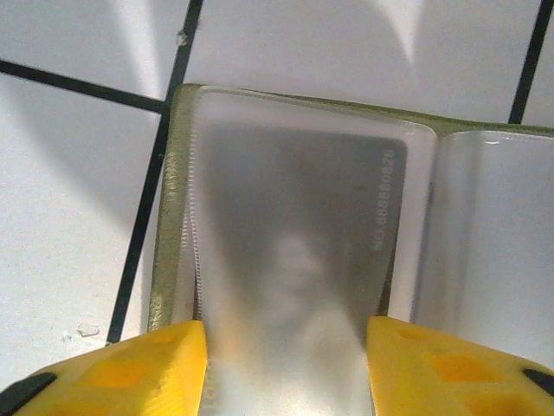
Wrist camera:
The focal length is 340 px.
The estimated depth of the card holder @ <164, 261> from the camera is 99 millimetres.
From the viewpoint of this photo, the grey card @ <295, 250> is 92 millimetres away.
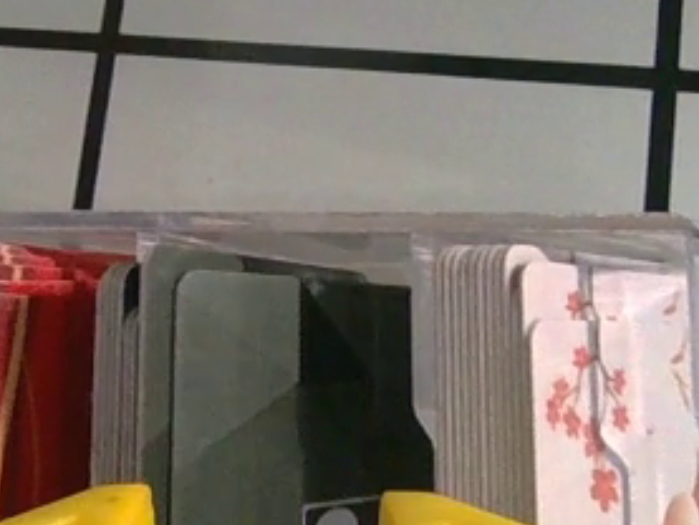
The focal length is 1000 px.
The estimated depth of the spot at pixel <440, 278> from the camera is 121 millimetres.
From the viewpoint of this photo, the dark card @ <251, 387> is 117 millimetres away.
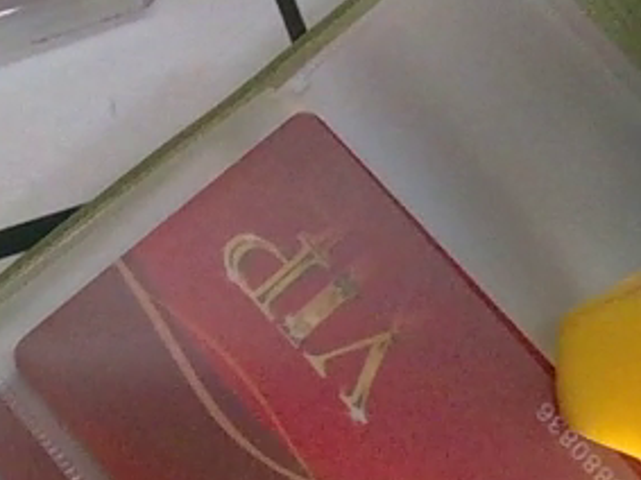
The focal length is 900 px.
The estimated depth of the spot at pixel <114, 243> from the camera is 122 millimetres.
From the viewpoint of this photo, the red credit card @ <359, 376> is 119 millimetres away.
